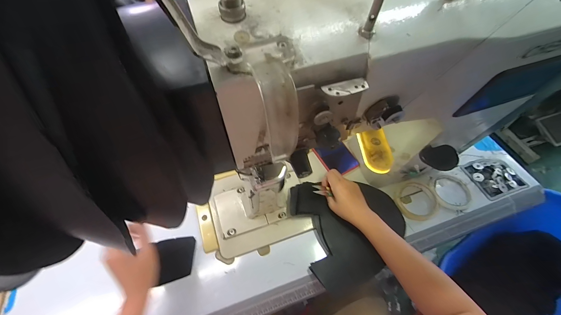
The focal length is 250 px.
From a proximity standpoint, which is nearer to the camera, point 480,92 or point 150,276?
point 480,92

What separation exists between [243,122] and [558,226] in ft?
2.88

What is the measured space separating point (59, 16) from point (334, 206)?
49.0 centimetres

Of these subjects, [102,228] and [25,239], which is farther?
[102,228]

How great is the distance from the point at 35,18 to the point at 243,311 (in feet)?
1.70

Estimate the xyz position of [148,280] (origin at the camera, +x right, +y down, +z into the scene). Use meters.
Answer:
(-0.208, 0.194, 0.396)

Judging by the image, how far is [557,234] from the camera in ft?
2.12

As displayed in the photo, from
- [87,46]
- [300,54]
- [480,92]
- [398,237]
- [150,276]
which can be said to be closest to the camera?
[87,46]

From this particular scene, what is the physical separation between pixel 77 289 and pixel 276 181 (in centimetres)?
53.4

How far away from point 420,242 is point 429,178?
15.7 centimetres

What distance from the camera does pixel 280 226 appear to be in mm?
551

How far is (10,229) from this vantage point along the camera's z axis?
0.10m

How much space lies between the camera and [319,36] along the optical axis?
19.0cm

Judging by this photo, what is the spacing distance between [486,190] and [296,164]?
57.1 centimetres

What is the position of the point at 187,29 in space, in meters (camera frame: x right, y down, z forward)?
(-0.056, -0.077, 0.151)

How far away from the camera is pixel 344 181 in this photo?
525 millimetres

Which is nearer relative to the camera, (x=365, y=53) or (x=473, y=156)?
(x=365, y=53)

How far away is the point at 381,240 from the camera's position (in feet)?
1.55

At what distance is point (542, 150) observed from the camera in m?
1.53

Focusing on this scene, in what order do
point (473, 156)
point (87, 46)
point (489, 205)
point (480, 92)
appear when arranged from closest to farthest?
point (87, 46)
point (480, 92)
point (489, 205)
point (473, 156)

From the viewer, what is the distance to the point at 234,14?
0.19 m

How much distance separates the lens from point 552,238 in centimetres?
65.7

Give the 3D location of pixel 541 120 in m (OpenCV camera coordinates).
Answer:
(1.476, -0.213, 1.421)
